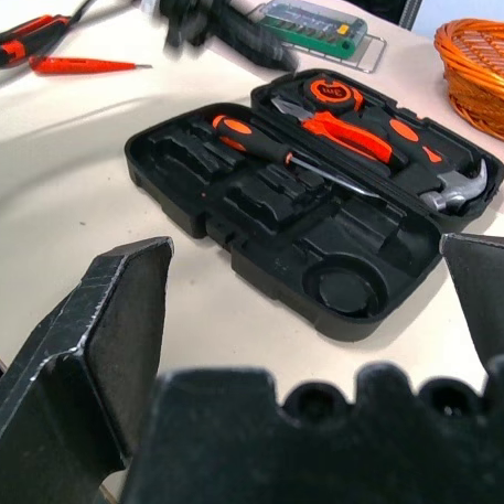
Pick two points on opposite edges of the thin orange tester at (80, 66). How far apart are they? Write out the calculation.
True size ≈ 12.3 cm
Edges: (30, 66), (150, 66)
Apparent size = 150 - 30 = 120 px
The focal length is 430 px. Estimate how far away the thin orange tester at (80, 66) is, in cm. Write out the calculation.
Distance from the camera = focal length · true size / apparent size = 430 · 12.3 / 120 = 44.1 cm
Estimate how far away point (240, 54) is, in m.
0.295
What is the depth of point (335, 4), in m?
0.705
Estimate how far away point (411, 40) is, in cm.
72.8
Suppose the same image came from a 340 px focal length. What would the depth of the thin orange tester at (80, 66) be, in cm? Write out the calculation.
Distance from the camera = focal length · true size / apparent size = 340 · 12.3 / 120 = 34.9 cm
